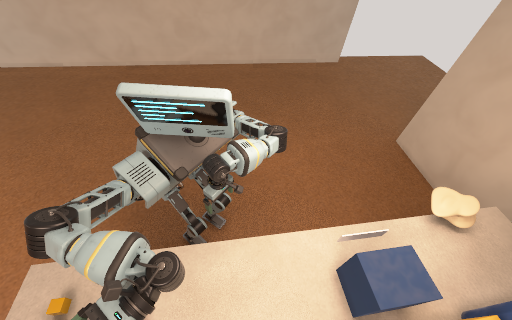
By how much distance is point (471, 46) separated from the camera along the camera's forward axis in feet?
5.843

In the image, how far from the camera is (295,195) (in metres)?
2.064

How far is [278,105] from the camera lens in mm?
2976

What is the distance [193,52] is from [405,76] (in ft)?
11.585

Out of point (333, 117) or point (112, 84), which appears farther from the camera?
point (112, 84)

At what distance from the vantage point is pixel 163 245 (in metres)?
1.702

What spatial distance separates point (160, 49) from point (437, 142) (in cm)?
374.5

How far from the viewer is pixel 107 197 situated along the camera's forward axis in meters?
0.650

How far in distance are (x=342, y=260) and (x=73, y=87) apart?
3776 mm

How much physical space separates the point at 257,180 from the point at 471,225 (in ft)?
4.929

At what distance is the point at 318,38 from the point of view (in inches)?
140.17

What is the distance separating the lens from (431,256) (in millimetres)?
1002

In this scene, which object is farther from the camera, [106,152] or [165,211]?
[106,152]

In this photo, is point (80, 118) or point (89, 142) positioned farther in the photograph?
point (80, 118)

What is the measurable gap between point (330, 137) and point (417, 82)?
225.9cm

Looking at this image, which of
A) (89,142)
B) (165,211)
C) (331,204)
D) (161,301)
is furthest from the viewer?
(89,142)

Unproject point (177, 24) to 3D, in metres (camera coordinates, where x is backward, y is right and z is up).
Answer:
(-3.120, -1.115, 1.925)

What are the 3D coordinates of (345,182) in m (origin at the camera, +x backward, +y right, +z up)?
(-2.195, 0.895, -0.225)

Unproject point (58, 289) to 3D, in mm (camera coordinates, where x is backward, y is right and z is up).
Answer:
(-840, -756, -495)

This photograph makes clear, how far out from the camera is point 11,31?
2.901 meters

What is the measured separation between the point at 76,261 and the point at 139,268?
0.407ft

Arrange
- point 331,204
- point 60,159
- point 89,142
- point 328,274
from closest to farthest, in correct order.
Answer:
1. point 328,274
2. point 331,204
3. point 60,159
4. point 89,142

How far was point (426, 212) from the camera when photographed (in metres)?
2.024
